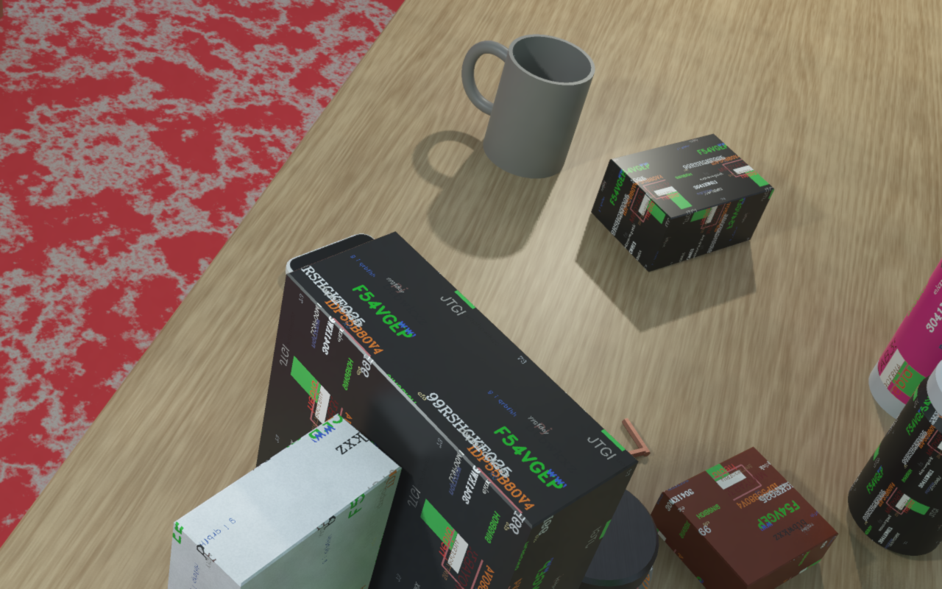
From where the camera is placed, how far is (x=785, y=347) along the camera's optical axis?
889 millimetres

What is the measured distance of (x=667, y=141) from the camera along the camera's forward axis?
1049 millimetres

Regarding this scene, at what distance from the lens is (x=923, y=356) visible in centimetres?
82.5

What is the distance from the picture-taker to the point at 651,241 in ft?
2.969

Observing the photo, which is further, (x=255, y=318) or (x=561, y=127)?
(x=561, y=127)

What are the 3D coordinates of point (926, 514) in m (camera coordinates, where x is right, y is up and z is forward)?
(0.266, -0.128, 0.736)

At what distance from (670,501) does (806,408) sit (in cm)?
17.2

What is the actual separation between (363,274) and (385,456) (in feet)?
0.271

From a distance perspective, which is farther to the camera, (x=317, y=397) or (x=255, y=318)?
(x=255, y=318)

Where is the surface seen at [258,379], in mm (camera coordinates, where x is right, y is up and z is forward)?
(-128, -51, 761)

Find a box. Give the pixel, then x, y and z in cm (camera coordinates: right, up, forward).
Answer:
(447, 424), at (-0.9, -5.1, 49.4)

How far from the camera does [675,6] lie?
122.8 cm

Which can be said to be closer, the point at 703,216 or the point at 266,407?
the point at 266,407

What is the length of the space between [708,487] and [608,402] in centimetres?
10.0

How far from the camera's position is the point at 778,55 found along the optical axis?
1200 mm

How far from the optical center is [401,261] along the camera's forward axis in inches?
21.99

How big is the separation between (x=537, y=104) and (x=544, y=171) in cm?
6.4

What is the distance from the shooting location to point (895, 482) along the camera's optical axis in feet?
2.422
